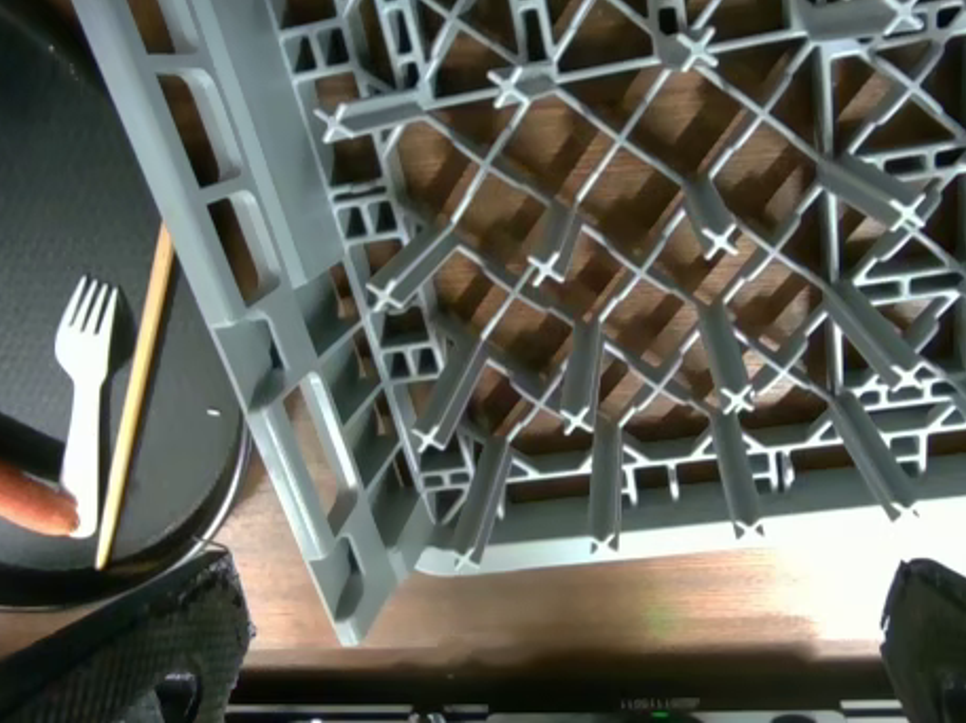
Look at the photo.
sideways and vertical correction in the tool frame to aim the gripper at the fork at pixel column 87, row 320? 23.2 centimeters left, 5.6 centimeters down
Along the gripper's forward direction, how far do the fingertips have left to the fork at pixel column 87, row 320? 22.9 centimeters
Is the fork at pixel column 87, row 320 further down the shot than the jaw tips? no
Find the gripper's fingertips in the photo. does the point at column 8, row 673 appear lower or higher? lower
